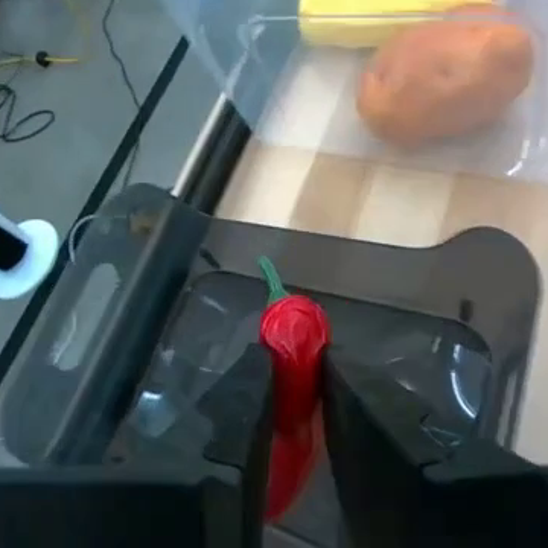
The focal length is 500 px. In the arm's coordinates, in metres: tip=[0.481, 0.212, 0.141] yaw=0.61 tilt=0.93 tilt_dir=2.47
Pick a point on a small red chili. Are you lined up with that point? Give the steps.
Small red chili: at (293, 329)
Going straight down, the gripper lands at: (298, 364)
Offset right in the picture ≈ 0.002 m
Offset up in the picture ≈ 0.003 m
Picture right, in the arm's axes = (cos(yaw), sin(yaw)) = (cos(0.61), sin(0.61)) = (0.820, 0.573)
Picture up, in the arm's axes = (-sin(yaw), cos(yaw)) = (-0.573, 0.820)
Move = offset right · picture right + offset up · picture up = 0.002 · (0.820, 0.573) + 0.003 · (-0.573, 0.820) = (0.000, 0.004) m
Target = tip + move = (0.481, 0.212) + (0.000, 0.004) = (0.481, 0.216) m
Distance to move = √(0.000² + 0.004²) = 0.004 m
Lined up (within 0.02 m)? 0.004 < 0.02, so yes
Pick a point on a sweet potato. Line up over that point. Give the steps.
Sweet potato: at (442, 76)
Going straight down, the gripper lands at: (298, 364)
Offset right in the picture ≈ 0.054 m
Offset up in the picture ≈ 0.143 m
Picture right, in the arm's axes = (cos(yaw), sin(yaw)) = (cos(0.61), sin(0.61)) = (0.820, 0.573)
Picture up, in the arm's axes = (-sin(yaw), cos(yaw)) = (-0.573, 0.820)
Move = offset right · picture right + offset up · picture up = 0.054 · (0.820, 0.573) + 0.143 · (-0.573, 0.820) = (-0.038, 0.148) m
Target = tip + move = (0.481, 0.212) + (-0.038, 0.148) = (0.443, 0.360) m
Distance to move = √((-0.038)² + 0.148²) = 0.153 m
Lined up to begin with (within 0.02 m)? 0.153 ≥ 0.02, so no
